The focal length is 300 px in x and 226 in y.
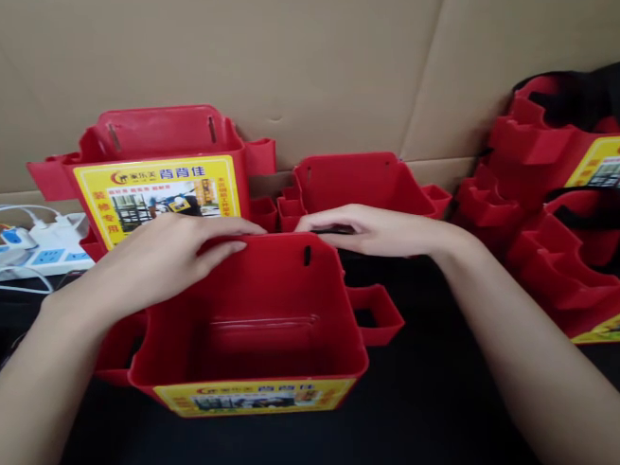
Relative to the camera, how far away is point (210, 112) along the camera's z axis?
11.77 inches

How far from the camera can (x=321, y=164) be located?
388 mm

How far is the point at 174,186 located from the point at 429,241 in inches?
8.31

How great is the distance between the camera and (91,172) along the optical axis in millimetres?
210

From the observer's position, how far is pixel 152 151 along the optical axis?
1.018 feet

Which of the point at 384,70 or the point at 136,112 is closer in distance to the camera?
the point at 136,112

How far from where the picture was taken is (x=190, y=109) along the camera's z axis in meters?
0.290

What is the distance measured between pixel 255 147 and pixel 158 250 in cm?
16.0

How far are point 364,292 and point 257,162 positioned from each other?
177mm

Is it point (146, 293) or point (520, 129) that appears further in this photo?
point (520, 129)

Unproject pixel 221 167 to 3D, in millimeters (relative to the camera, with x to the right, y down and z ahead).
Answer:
(-75, -72, 243)

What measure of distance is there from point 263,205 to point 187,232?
0.194m

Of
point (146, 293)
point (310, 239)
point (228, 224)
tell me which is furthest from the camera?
point (310, 239)

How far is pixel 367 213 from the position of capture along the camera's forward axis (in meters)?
0.254

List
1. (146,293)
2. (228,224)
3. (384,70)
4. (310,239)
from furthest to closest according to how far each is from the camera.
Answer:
(384,70) > (310,239) > (228,224) > (146,293)

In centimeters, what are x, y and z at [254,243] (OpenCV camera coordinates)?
(-4.6, 1.1, 24.5)

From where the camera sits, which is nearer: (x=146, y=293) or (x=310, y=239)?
(x=146, y=293)

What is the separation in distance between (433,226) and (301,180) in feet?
0.662

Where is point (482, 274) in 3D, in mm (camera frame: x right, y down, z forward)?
(118, 36, 243)

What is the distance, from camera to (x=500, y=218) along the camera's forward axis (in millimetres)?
398

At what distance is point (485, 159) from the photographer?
42.8 centimetres

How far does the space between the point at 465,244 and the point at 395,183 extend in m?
0.217

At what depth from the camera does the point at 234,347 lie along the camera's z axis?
0.331 metres
